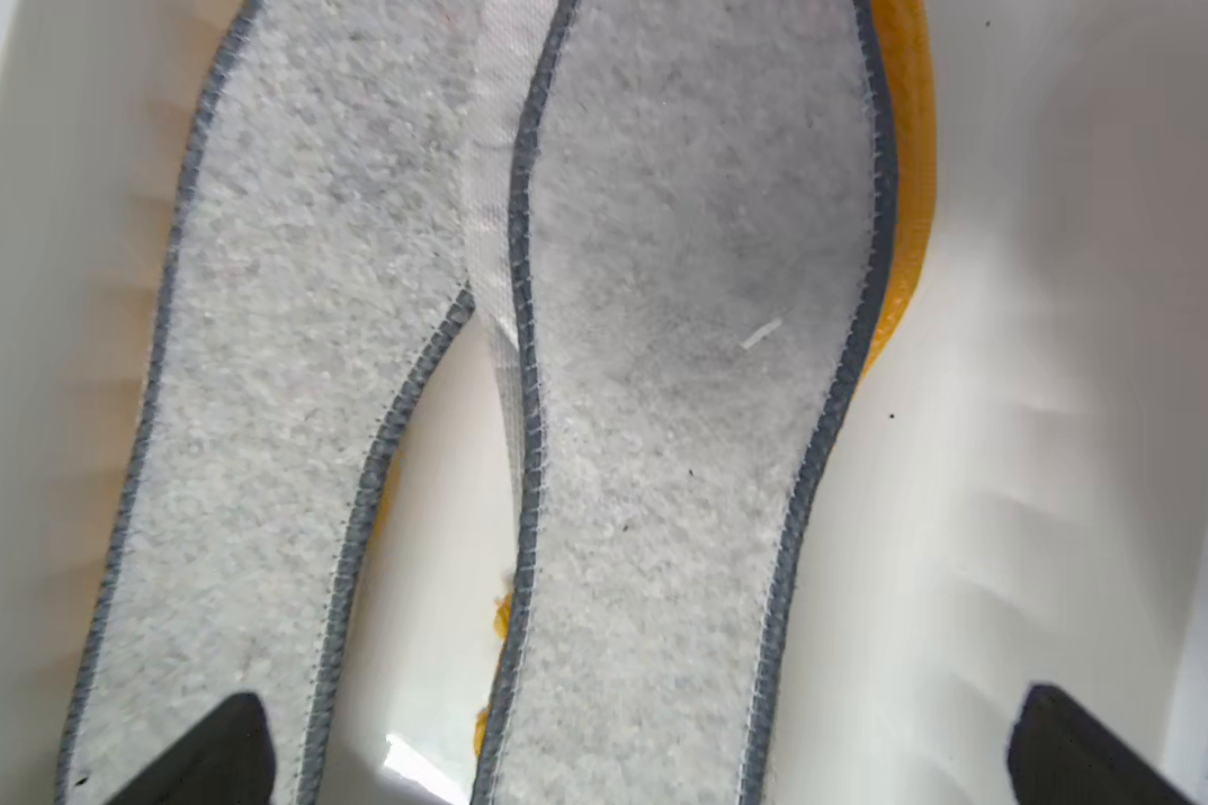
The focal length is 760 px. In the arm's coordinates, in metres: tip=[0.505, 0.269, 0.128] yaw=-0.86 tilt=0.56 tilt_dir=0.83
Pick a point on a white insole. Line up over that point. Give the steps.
White insole: at (504, 88)
Spot straight below the gripper: (662, 581)
Gap right in the image: about -0.037 m
Gap up in the image: about 0.104 m
Image right, in the arm's axes = (cos(yaw), sin(yaw)) = (cos(-0.86), sin(-0.86)) = (0.652, -0.758)
Image up, in the arm's axes = (-sin(yaw), cos(yaw)) = (0.758, 0.652)
Move = gap right * image right + gap up * image up = -0.037 * (0.652, -0.758) + 0.104 * (0.758, 0.652) = (0.055, 0.096) m
Goal = tip + move = (0.505, 0.269) + (0.055, 0.096) = (0.560, 0.365) m
Distance to move = sqrt(0.055^2 + 0.096^2) = 0.111 m
Lined up before moving (within 0.02 m)? 0.111 >= 0.02, so no
